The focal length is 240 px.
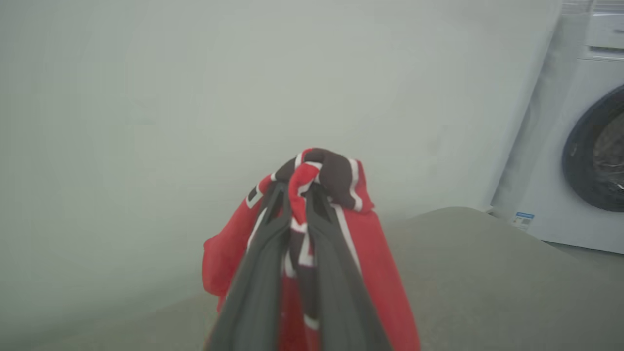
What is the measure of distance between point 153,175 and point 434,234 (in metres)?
0.57

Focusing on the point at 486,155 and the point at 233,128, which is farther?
the point at 486,155

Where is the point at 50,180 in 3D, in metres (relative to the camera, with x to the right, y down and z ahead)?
(-0.409, 0.019, 0.353)

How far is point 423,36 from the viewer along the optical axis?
53.5 centimetres

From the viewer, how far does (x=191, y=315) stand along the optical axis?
1.085ft

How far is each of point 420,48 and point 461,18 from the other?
0.14 meters

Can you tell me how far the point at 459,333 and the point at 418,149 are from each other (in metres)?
0.46

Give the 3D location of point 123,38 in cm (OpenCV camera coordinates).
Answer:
(-27.0, -18.7, 33.1)

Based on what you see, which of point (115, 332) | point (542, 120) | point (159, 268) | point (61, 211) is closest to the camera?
point (115, 332)

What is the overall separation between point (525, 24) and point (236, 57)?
83.1cm

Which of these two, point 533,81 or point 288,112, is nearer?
point 288,112

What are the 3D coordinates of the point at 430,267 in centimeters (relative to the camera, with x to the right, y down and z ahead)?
(21.3, 17.7, 41.9)

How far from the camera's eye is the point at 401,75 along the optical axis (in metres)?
0.55

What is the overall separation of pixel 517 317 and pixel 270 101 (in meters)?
0.53

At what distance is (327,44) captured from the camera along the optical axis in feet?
1.49

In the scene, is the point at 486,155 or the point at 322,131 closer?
the point at 322,131

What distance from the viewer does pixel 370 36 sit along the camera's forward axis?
0.48 metres

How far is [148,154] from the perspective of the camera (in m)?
0.40

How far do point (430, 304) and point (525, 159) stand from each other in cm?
82.0

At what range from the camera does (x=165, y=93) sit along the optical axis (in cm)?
37.7

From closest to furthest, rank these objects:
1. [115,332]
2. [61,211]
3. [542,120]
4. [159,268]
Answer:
[115,332] → [61,211] → [159,268] → [542,120]

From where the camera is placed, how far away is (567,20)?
0.67m

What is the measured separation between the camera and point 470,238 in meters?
0.51
